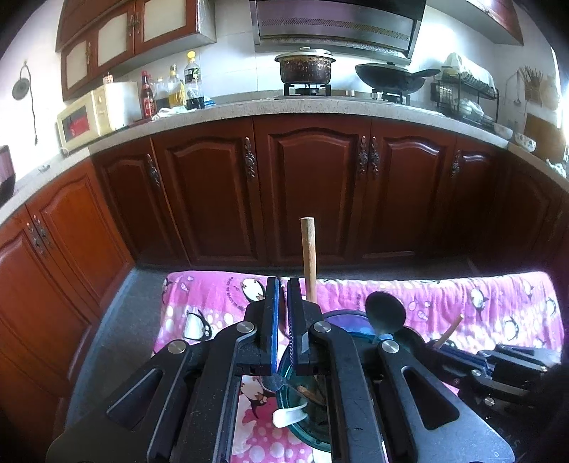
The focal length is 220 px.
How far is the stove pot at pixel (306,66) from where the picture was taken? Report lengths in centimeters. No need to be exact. From the lens, the stove pot at pixel (306,66) is about 66 cm away.
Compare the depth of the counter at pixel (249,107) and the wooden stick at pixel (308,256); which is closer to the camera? In this photo, of the counter at pixel (249,107) and the wooden stick at pixel (308,256), the one closer to the camera is the wooden stick.
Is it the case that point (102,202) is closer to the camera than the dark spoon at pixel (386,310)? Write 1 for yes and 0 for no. 0
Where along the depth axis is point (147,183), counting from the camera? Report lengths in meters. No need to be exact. Point (147,183) lies at roughly 0.78 m from the camera.
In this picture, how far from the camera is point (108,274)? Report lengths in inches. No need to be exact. The z-distance from the camera to point (108,274) is 34 in.
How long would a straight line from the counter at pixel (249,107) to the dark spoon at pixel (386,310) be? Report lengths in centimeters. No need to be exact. The 3D distance between the counter at pixel (249,107) and the dark spoon at pixel (386,310) comes to 68 cm.
